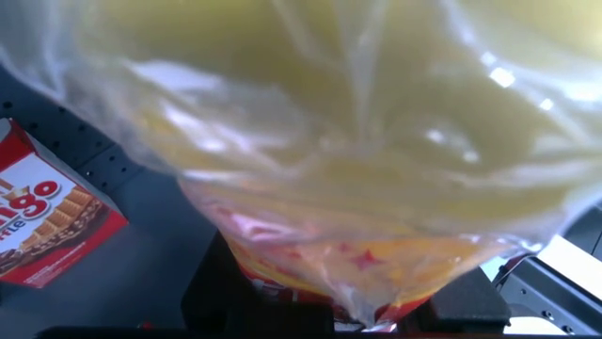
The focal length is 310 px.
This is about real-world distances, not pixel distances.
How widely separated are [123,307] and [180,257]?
2.55 inches

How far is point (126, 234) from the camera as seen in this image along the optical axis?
327 millimetres

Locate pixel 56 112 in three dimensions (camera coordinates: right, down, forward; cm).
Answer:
(-20.6, -5.0, 26.4)

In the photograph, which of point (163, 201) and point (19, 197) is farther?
point (163, 201)

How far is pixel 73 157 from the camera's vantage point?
0.298 metres

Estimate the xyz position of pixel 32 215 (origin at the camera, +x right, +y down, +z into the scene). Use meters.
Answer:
(-0.210, 0.034, 0.245)

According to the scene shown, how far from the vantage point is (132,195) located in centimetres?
34.9

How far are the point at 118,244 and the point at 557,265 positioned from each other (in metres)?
0.569

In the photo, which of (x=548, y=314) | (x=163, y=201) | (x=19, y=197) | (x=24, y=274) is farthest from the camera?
(x=548, y=314)

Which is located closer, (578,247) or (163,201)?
(163,201)

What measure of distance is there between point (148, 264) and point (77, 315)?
0.236 feet

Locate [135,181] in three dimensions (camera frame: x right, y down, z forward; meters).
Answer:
(-0.188, 0.011, 0.359)

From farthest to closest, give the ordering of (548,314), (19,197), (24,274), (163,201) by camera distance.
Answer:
1. (548,314)
2. (163,201)
3. (24,274)
4. (19,197)

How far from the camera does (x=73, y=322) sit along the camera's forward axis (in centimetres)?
28.5

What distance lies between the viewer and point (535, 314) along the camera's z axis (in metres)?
0.435

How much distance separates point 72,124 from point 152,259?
146mm

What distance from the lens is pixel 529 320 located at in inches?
16.78

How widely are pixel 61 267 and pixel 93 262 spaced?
0.026 meters

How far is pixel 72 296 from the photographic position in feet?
0.970

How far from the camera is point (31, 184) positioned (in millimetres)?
230

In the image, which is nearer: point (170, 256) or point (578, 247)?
point (170, 256)

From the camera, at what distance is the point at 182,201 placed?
0.348 meters

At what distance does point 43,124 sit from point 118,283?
15.9cm
